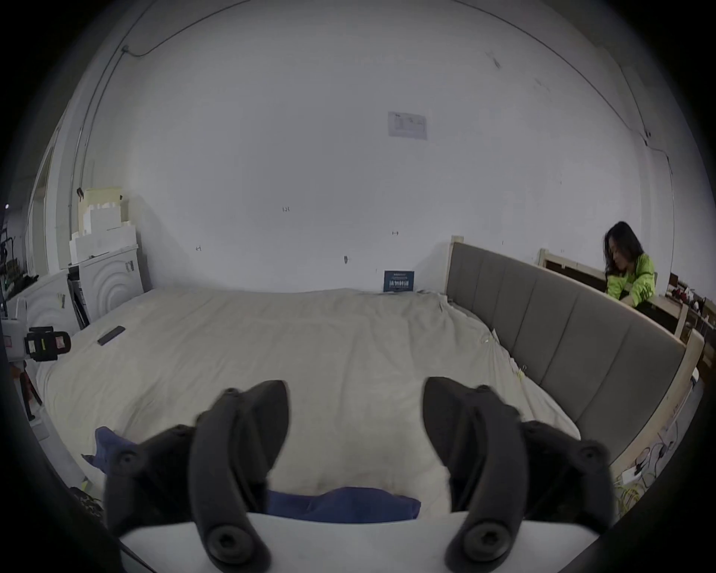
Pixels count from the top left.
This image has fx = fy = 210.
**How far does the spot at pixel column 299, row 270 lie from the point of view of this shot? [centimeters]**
Approximately 119.5 cm.

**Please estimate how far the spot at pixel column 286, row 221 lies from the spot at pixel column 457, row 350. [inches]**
Approximately 41.0 in.

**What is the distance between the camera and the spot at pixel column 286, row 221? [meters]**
Approximately 1.108 m.

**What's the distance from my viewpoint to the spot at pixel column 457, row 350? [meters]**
Approximately 0.607 m.

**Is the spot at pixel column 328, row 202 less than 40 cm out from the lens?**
No.

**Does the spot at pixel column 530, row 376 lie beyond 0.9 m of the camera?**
No.

